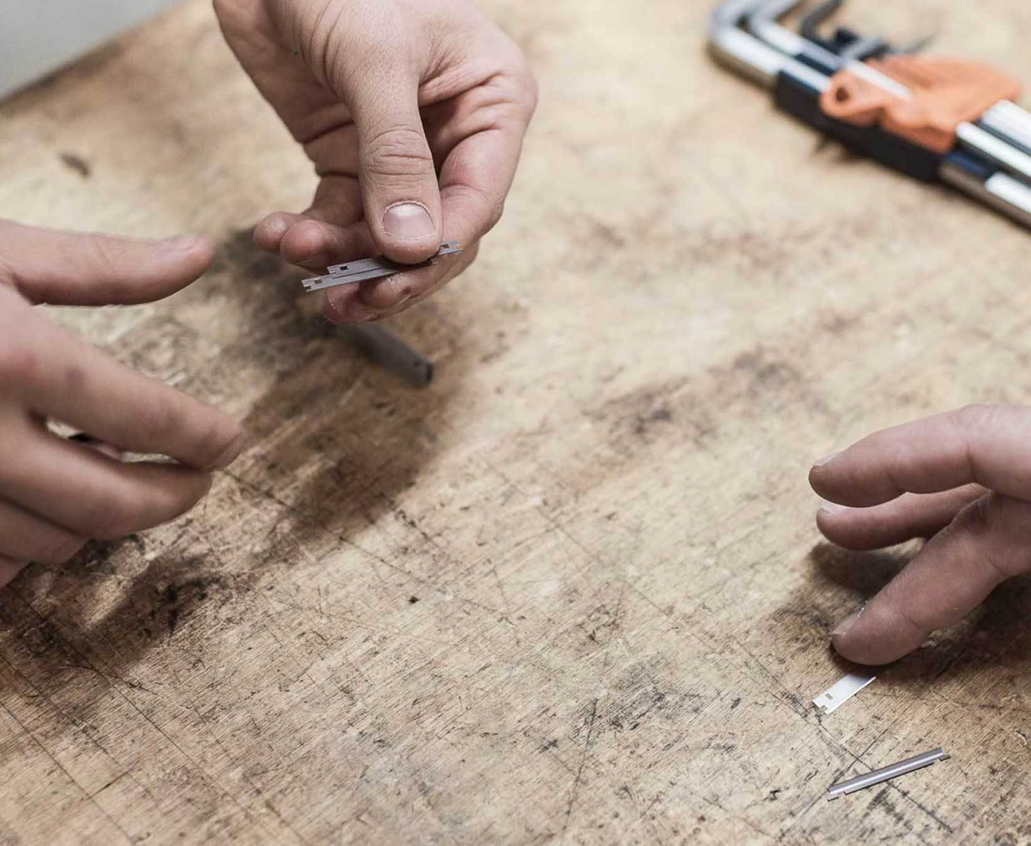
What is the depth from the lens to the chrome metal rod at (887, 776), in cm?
63.7
